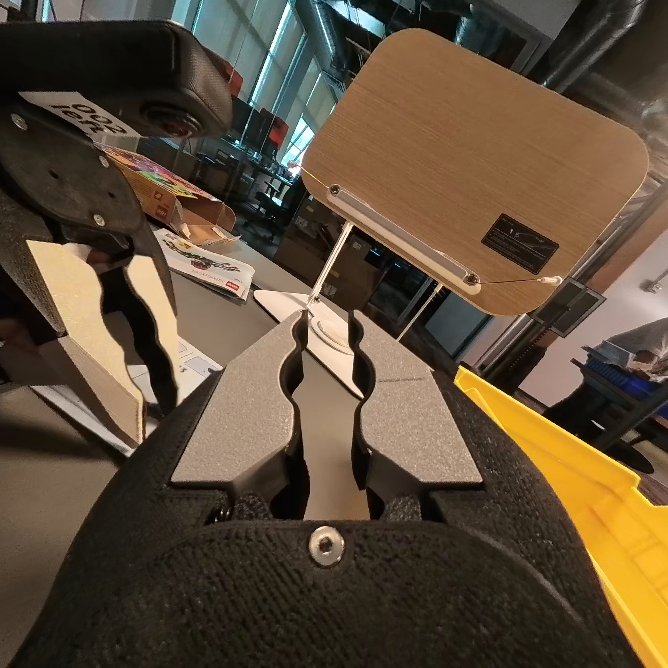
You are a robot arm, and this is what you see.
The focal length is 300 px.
Q: How far do you reckon point x=638, y=244 is from point x=592, y=362 (feet)? Number only.
A: 3.2
Q: How far off is point x=638, y=244 from whoever took this picture (feet)? Number only.
A: 7.3
Q: Now find how far point x=453, y=502 is from point x=385, y=144. (Unit: feet) Number only.
A: 1.3
Q: From where this photo was taken, how far away is point x=581, y=353 (feet)? Number only.
A: 12.8
Q: Could you estimate how far point x=360, y=45 is from the camera (feet)? Number only.
A: 14.5
Q: What's the difference between how far point x=385, y=144 is and how far point x=453, y=502 is from the camera (feet)? Number only.
A: 1.0
